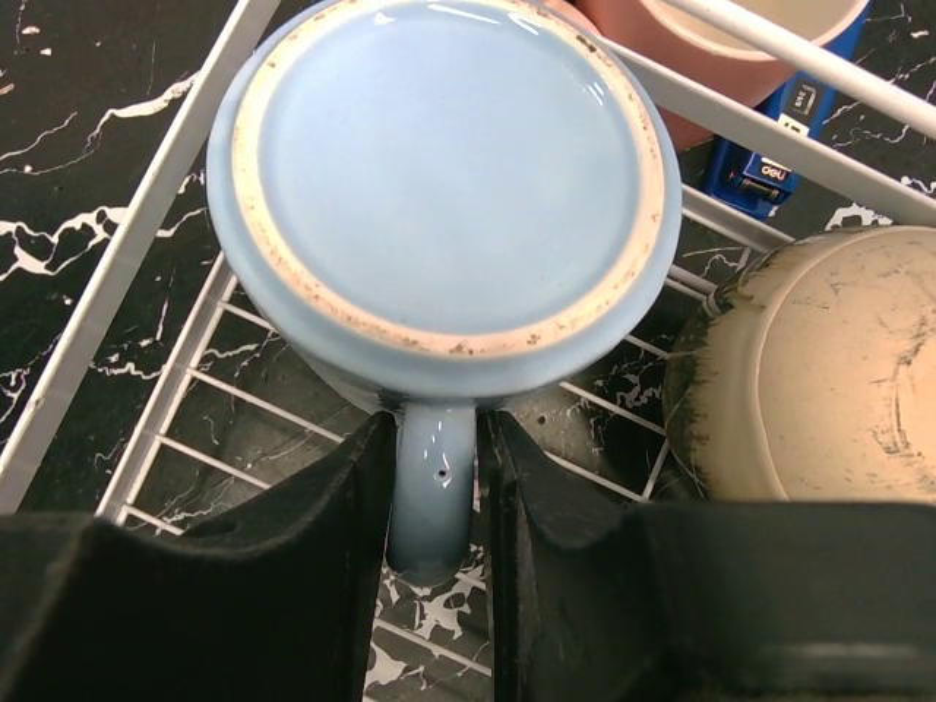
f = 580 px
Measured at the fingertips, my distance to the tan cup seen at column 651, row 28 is 128 millimeters.
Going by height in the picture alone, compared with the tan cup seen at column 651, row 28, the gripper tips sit lower.
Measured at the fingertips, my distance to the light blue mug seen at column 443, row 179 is 61 millimeters.
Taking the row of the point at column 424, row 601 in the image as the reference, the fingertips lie above it.
